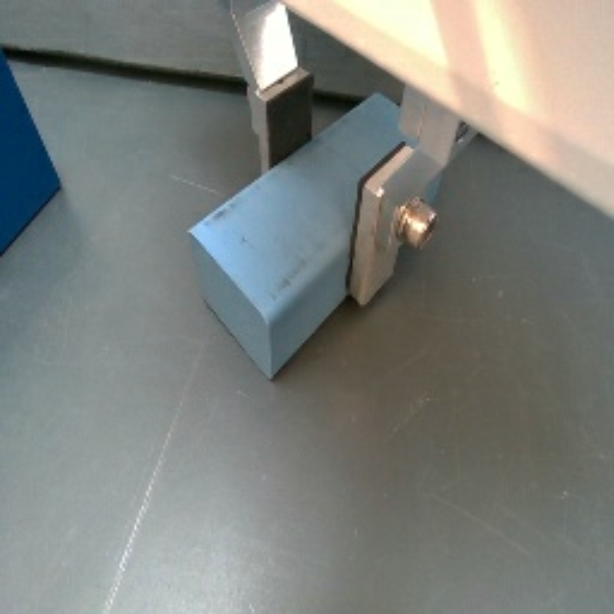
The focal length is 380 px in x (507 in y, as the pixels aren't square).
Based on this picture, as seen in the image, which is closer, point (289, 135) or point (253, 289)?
point (253, 289)

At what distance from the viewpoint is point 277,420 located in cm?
11.9

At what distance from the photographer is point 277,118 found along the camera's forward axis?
136 mm

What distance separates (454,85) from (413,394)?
7.8cm

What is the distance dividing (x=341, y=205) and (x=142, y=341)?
0.080 m

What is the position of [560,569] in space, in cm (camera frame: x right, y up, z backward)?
(6.9, -5.2, -9.8)

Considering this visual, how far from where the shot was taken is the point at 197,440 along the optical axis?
116 millimetres

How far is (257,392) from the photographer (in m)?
0.124

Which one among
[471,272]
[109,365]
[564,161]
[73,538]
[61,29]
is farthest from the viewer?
[61,29]

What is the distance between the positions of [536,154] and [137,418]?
0.117 meters

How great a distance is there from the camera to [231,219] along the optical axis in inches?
5.09

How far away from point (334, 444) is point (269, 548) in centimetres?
2.9

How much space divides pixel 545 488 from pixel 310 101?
0.412ft

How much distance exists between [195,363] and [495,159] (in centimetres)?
16.5

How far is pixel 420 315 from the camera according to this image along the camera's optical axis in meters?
0.140

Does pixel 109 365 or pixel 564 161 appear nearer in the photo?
pixel 564 161

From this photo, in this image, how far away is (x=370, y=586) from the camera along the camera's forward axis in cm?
9.6

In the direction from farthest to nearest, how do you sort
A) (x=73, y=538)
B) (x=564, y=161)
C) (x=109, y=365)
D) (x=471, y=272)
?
(x=471, y=272), (x=109, y=365), (x=73, y=538), (x=564, y=161)

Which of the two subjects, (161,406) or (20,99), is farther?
(20,99)

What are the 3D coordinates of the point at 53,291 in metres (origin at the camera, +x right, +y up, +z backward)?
(-0.097, 0.005, -0.146)

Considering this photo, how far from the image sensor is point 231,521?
10.4 cm

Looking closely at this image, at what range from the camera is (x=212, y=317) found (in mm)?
140

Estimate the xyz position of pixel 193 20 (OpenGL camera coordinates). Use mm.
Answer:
(-62, 126, -216)
